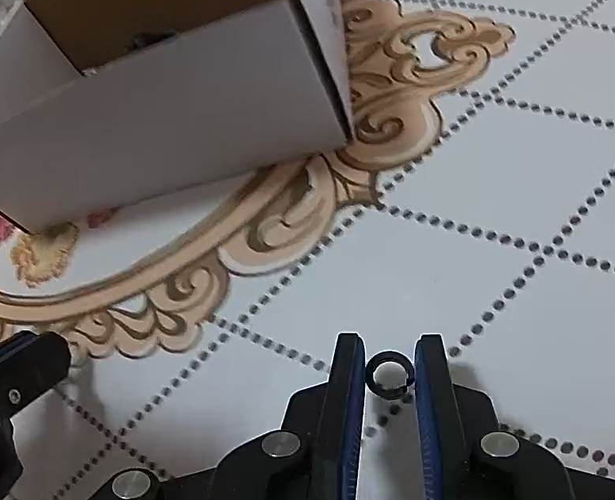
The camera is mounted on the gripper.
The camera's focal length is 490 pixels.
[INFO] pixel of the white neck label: Can't see any white neck label
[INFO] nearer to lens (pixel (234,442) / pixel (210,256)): Pixel (234,442)
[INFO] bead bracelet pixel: No bead bracelet in this image
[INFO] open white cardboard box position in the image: (155,130)
